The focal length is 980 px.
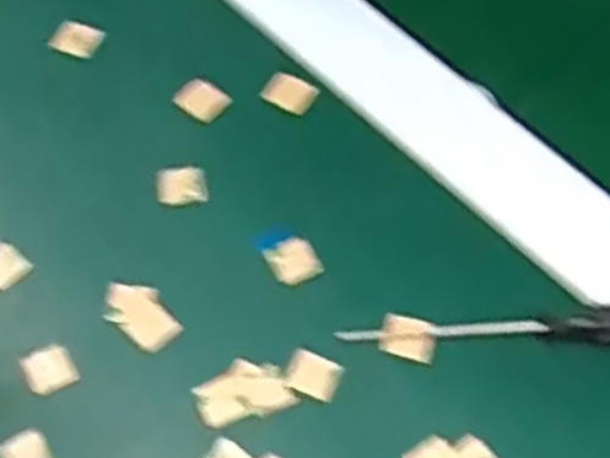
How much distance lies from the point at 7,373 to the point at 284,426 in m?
0.104

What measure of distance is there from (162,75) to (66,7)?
5.3 cm

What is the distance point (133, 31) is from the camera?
432mm

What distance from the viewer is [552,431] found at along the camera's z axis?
34.7cm

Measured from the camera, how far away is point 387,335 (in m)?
0.362

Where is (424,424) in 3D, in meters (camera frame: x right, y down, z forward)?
(0.042, 0.069, 0.347)

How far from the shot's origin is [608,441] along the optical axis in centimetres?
34.5

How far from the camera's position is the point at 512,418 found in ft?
1.143

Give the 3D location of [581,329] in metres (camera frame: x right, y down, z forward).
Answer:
(0.099, 0.036, 0.355)

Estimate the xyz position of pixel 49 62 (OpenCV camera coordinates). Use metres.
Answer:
(-0.110, -0.071, 0.422)

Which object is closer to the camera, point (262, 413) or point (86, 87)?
point (262, 413)

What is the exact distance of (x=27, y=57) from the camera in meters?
0.419

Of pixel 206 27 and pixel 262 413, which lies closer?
pixel 262 413

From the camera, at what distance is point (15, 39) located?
0.421m

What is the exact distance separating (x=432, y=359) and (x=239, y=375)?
7.1cm

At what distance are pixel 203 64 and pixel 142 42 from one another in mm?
30

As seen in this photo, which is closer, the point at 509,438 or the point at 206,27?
the point at 509,438

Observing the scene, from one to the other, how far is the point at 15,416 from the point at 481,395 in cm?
16.8

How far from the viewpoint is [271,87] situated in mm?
411

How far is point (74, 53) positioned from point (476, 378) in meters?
0.219

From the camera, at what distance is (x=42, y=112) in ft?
1.359
